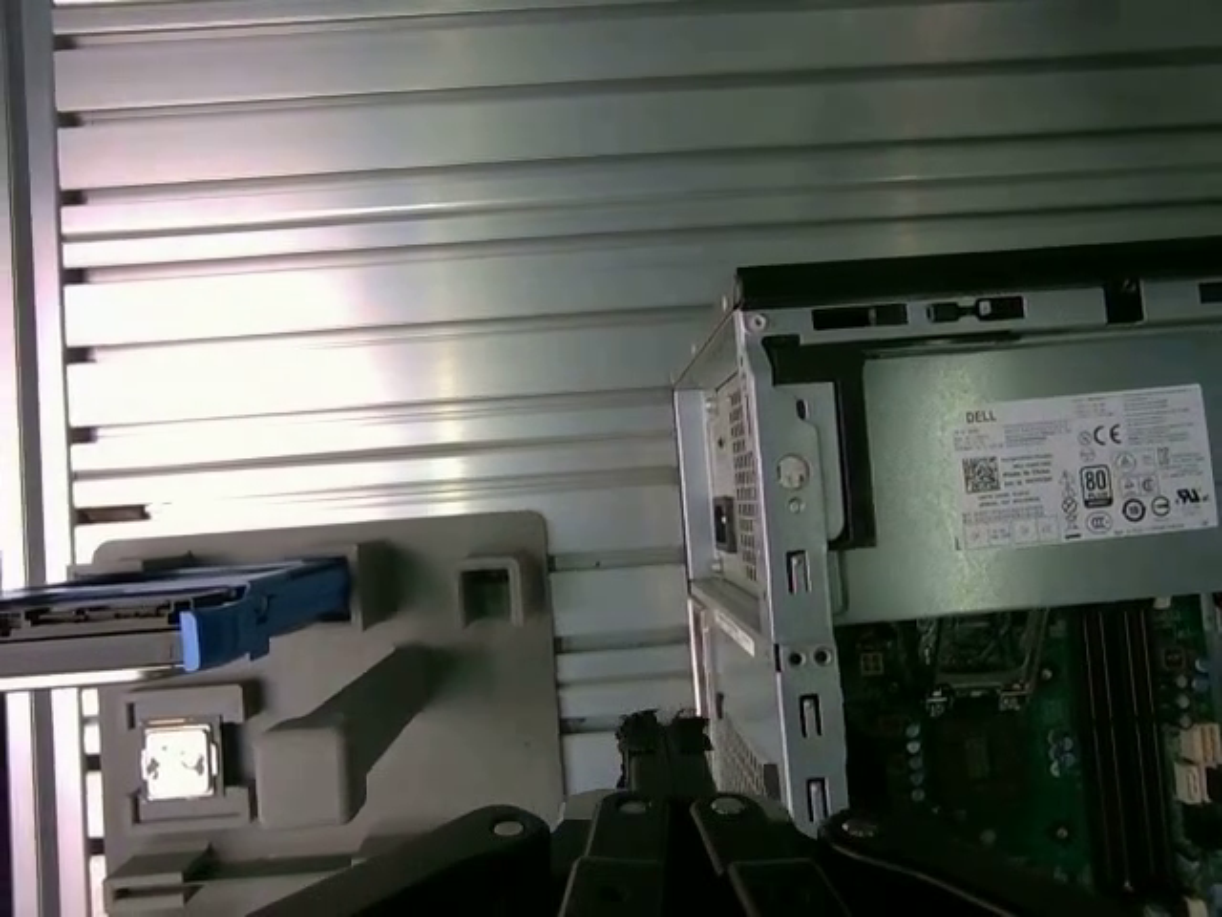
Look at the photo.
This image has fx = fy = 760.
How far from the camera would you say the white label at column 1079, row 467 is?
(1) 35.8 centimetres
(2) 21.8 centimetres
2
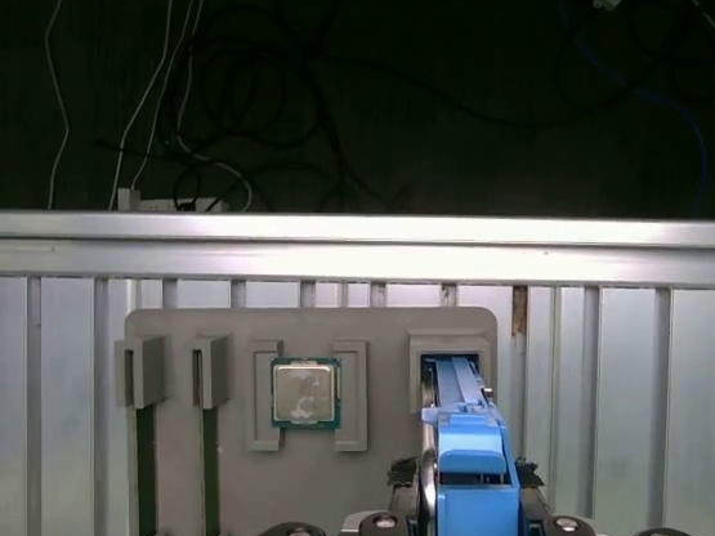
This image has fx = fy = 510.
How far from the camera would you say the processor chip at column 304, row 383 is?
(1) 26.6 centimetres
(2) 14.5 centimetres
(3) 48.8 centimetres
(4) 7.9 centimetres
1
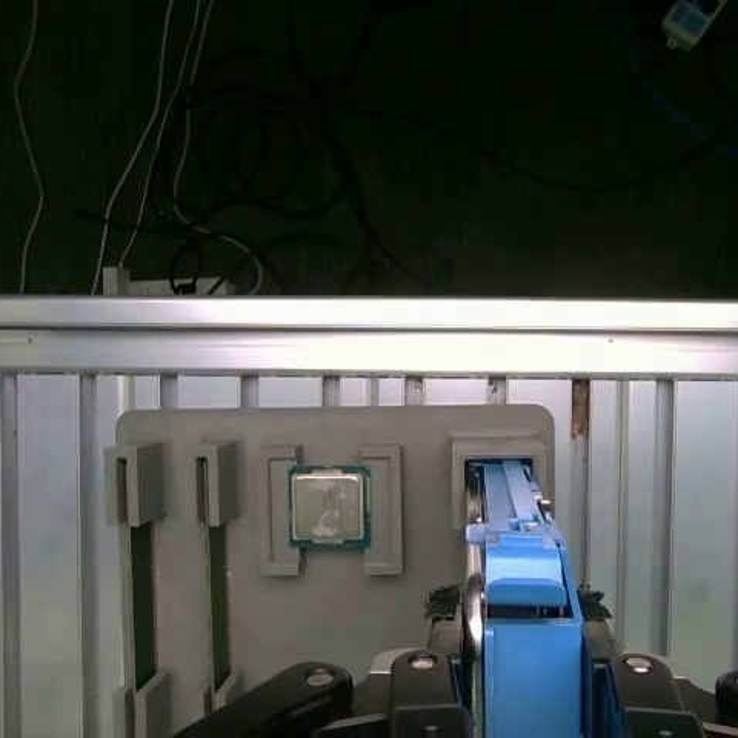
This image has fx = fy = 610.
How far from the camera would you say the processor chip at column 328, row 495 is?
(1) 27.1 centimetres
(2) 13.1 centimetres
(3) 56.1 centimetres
1
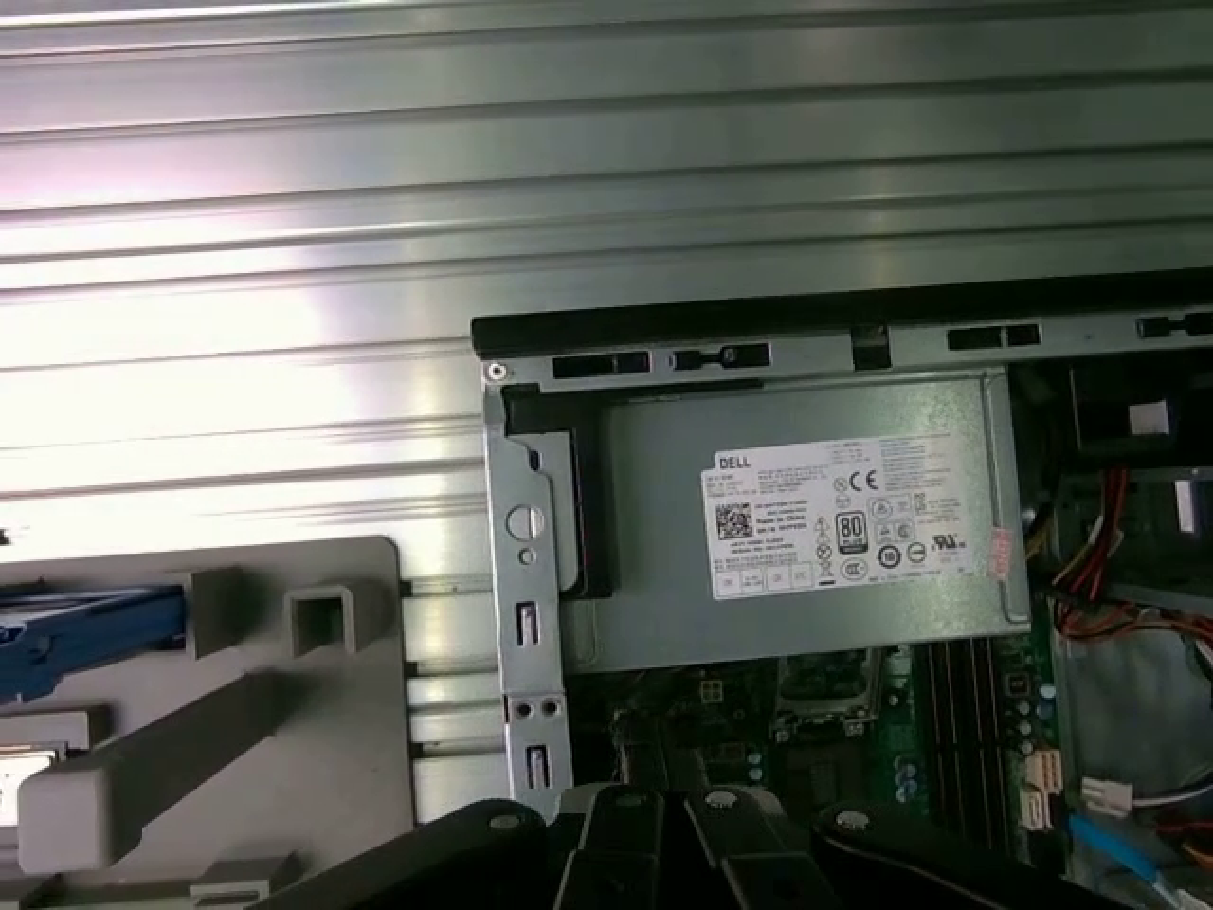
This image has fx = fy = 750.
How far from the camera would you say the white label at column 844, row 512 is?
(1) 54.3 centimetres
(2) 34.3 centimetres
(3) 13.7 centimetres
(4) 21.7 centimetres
4
